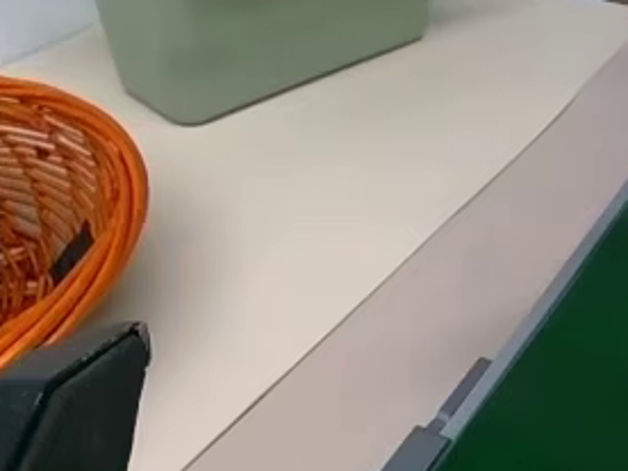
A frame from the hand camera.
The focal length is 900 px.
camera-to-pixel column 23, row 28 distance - 68.1 cm
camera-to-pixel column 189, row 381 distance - 42.0 cm
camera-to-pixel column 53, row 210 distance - 47.9 cm
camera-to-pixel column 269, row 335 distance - 44.5 cm
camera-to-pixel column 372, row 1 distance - 66.5 cm
